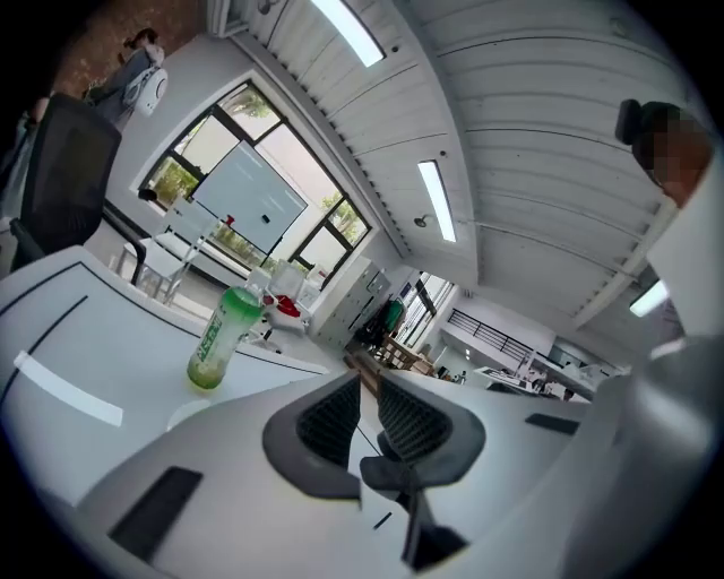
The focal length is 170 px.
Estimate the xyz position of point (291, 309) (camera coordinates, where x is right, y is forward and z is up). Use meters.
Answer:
(-0.806, 1.796, -0.213)

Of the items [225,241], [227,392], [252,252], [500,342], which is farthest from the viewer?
[500,342]

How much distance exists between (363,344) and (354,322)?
0.79 metres

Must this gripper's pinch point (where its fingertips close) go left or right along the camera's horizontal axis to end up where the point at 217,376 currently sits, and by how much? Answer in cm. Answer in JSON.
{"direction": "left", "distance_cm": 24.0}

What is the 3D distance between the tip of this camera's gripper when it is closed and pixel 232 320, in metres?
0.20

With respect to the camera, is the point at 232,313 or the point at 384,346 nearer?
the point at 232,313

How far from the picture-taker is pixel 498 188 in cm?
139.4

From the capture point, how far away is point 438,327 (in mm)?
5053

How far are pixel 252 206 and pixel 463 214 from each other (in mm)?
2757

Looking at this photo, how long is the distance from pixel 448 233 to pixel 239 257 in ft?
10.57

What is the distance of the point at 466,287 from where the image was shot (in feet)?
10.34

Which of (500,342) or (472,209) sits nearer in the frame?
(472,209)

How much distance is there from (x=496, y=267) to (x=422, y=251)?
1.68 meters

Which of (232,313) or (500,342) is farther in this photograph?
(500,342)

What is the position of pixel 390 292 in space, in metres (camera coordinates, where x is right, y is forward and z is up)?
(0.619, 3.969, -0.053)

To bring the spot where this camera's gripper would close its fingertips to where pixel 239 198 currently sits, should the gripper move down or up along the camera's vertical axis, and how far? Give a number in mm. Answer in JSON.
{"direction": "up", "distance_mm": 1132}

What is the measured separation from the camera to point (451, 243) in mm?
2831

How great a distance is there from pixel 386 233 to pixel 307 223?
172.9 centimetres

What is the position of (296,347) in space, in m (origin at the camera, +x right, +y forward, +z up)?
(-1.032, 2.447, -0.885)

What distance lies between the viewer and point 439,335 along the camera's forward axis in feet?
17.15

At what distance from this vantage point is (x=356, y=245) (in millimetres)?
3619

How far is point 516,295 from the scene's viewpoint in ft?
8.31

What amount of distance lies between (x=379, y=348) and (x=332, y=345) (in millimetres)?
1304

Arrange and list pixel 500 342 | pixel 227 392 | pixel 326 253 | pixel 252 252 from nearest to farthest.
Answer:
pixel 227 392, pixel 252 252, pixel 326 253, pixel 500 342

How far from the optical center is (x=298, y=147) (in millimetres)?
2260

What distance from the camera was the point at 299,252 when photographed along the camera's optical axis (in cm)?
293.7

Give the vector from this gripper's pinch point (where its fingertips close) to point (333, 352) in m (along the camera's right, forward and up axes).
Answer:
(-0.638, 3.195, -1.204)
